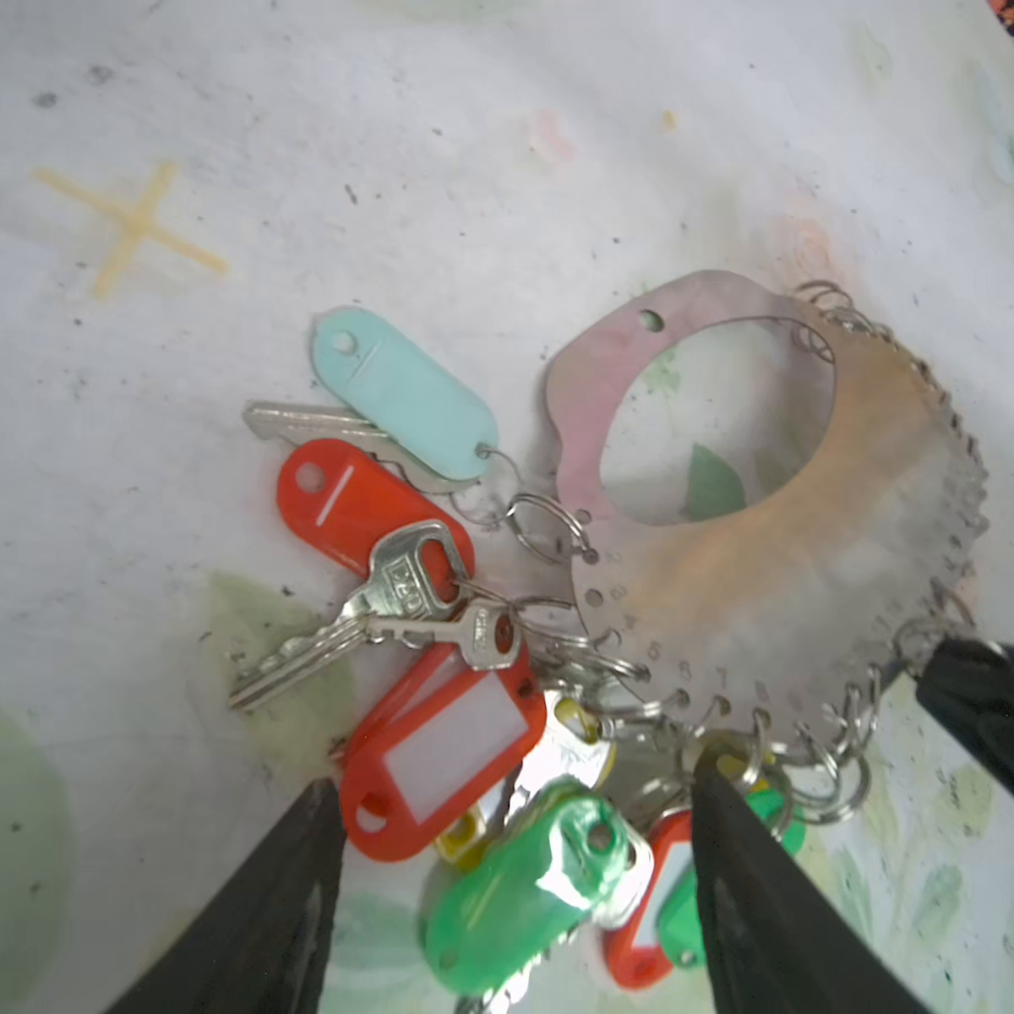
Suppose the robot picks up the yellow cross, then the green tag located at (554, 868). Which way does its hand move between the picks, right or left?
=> right
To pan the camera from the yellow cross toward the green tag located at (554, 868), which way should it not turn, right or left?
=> left
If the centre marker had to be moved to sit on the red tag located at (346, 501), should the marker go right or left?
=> left
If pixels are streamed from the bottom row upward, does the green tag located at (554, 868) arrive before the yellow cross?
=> yes
